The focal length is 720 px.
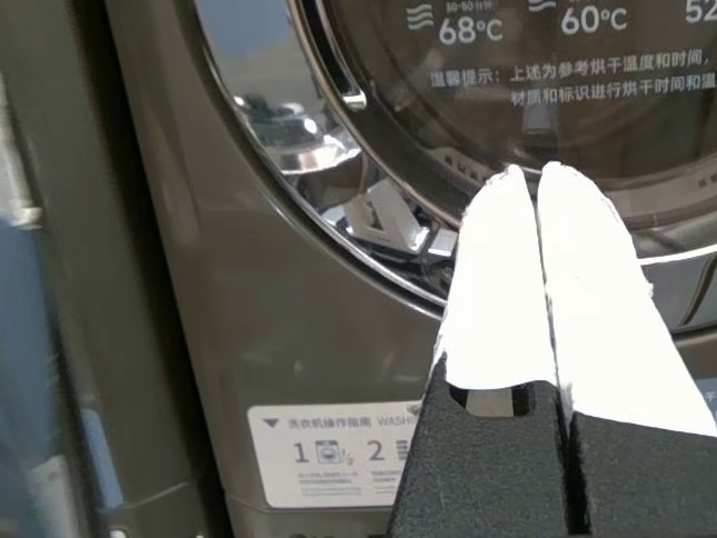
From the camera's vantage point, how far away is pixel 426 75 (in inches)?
17.47

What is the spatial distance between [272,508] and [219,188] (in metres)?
0.27

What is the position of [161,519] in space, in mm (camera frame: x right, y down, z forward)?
(-164, 212, 669)

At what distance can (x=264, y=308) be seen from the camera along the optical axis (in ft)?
1.77

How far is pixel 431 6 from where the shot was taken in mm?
426

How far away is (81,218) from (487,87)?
1.033ft

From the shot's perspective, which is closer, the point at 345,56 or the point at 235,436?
the point at 345,56

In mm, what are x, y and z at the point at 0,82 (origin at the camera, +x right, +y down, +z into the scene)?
(-238, -127, 524)

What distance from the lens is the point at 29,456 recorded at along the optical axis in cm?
63.7

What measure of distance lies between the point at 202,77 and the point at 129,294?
0.654 ft

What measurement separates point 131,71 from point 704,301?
0.41 metres

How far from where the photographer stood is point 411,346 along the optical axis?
531 mm

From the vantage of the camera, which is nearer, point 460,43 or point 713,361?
point 460,43

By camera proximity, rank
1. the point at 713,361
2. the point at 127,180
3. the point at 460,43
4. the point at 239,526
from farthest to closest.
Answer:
the point at 239,526 → the point at 127,180 → the point at 713,361 → the point at 460,43

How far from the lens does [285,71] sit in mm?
453

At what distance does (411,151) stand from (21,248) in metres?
0.30

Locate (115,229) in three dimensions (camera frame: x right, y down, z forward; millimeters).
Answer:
(-179, -31, 578)

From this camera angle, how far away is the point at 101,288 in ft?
1.93

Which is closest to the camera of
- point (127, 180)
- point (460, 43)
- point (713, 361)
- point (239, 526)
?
point (460, 43)

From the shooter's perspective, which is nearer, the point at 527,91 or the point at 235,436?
the point at 527,91

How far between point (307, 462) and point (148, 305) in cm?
17.5

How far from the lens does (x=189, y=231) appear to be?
0.53 meters

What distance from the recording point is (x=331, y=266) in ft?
1.69
